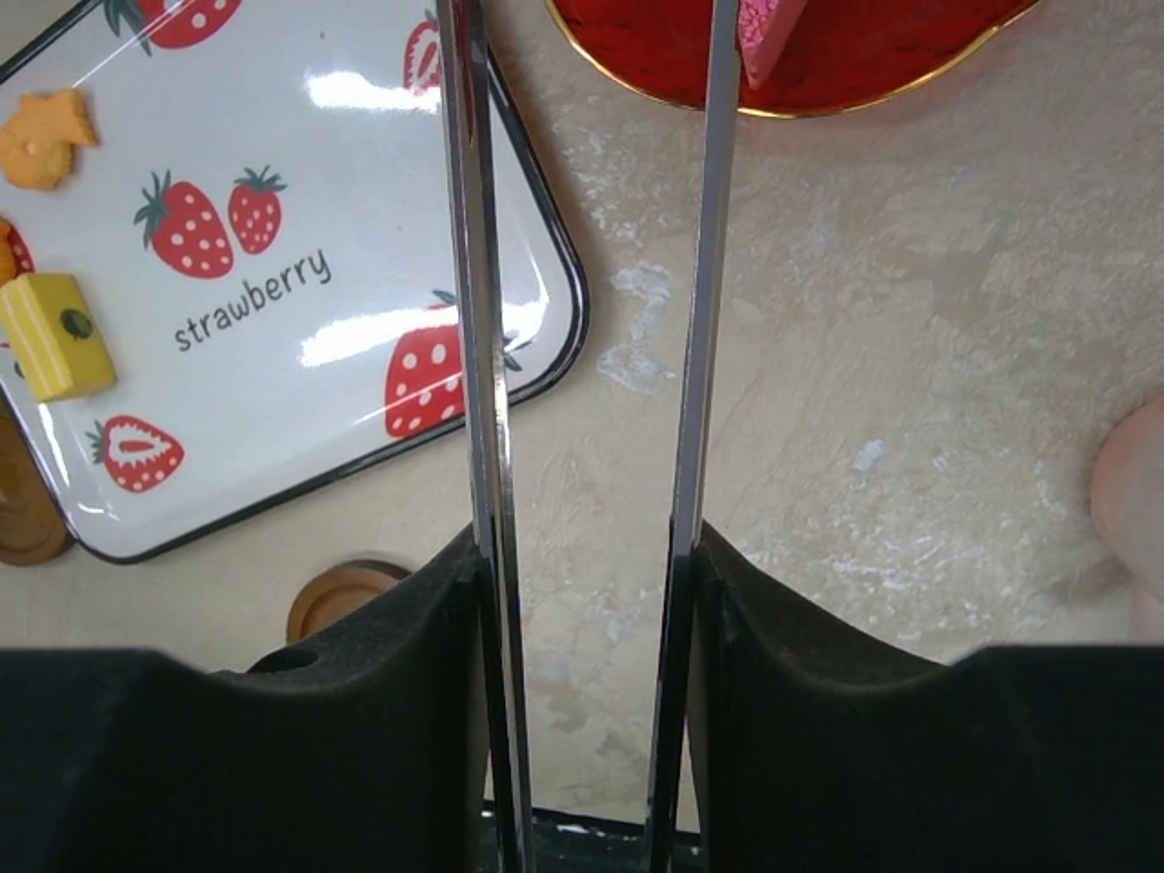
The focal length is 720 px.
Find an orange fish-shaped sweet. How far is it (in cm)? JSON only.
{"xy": [39, 137], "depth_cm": 37.1}
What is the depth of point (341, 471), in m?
0.367
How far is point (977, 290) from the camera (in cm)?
28.7
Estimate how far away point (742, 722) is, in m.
0.071
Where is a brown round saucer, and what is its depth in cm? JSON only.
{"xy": [337, 592], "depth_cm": 39.0}
